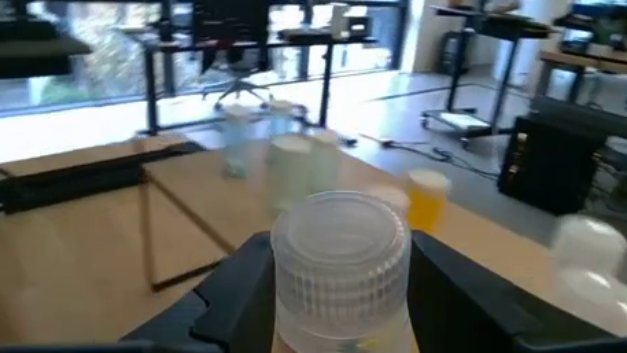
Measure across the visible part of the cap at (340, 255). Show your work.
Physical span: about 3.3 cm
Opposite edges: (340, 192), (340, 335)
Apparent span = 335 - 192 = 143 px
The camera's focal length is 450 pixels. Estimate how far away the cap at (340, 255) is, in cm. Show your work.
Distance = focal length * physical span / apparent span = 450 * 3.3 / 143 = 10.4 cm
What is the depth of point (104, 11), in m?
3.444
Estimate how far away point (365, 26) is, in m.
3.134
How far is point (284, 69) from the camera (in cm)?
416.9
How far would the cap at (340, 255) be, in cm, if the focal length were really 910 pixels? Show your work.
Distance = focal length * physical span / apparent span = 910 * 3.3 / 143 = 21.0 cm
